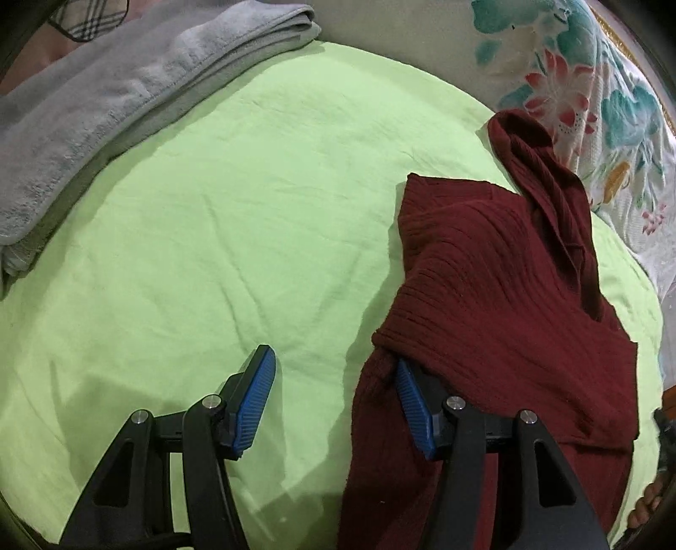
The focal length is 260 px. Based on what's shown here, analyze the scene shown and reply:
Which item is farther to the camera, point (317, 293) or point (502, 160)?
point (502, 160)

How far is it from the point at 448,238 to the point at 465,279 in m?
0.022

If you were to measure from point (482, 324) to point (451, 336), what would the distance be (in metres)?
0.026

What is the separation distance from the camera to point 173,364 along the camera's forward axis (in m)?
0.100

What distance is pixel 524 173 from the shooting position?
230mm

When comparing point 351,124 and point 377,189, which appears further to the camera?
point 351,124

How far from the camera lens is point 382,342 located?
103 mm

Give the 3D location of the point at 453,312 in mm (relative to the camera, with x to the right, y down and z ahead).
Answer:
(55, 13, 108)

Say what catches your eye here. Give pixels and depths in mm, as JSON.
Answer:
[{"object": "maroon ribbed sweater", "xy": [499, 288], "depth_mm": 126}]

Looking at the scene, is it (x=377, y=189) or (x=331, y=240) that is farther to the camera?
(x=377, y=189)

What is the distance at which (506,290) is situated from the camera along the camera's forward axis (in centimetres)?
12.8

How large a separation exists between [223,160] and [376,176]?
0.378 ft

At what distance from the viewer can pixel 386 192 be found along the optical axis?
0.594 ft

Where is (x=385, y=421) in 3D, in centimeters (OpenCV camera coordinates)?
(2.3, 6.0, 10.0)

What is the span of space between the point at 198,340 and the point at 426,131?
10.85 inches

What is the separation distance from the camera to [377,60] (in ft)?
0.924

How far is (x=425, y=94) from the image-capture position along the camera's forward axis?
0.271 meters

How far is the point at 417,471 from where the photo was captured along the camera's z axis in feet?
0.289
